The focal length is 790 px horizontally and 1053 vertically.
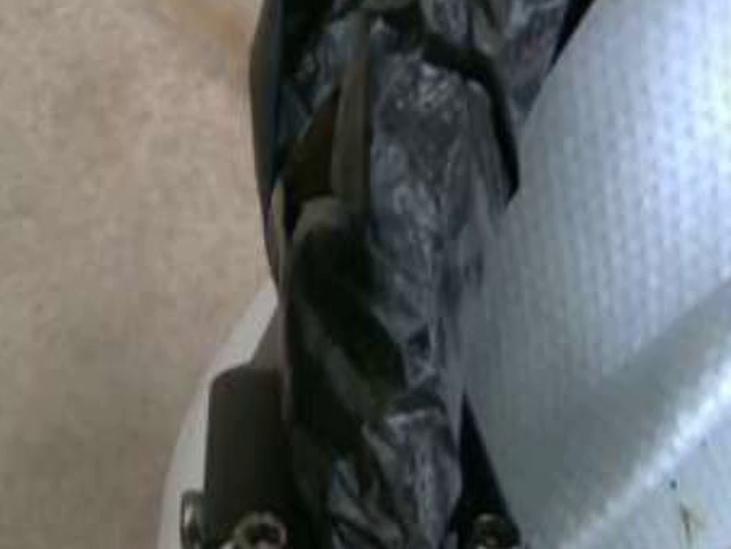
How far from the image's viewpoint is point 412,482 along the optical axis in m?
0.093

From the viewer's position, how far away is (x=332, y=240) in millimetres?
99

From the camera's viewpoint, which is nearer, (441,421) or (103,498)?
(441,421)

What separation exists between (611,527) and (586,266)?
0.123 ft

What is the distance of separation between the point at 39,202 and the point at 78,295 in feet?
0.128

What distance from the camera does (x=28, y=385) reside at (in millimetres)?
340

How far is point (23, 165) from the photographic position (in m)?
0.366

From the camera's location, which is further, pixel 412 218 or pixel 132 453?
pixel 132 453

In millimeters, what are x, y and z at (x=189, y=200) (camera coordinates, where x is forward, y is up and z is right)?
(413, 30, -94)

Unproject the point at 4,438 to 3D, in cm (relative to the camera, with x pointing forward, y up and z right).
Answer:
(32.8, -5.4, -16.0)

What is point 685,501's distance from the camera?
0.489 ft

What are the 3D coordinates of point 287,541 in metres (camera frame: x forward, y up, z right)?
(0.095, -0.025, -0.010)

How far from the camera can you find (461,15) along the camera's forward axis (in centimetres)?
10.1

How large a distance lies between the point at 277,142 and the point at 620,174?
0.207 ft

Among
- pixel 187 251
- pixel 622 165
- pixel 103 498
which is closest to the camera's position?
pixel 622 165

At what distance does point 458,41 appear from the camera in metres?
0.101

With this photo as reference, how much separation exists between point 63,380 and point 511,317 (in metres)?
0.254

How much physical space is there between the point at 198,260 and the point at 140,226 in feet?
0.109

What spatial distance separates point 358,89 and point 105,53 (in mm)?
343

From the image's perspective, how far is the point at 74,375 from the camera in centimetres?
35.3

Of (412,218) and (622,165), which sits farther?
(622,165)

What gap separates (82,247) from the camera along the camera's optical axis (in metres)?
0.372

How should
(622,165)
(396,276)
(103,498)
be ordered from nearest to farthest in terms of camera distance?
1. (396,276)
2. (622,165)
3. (103,498)
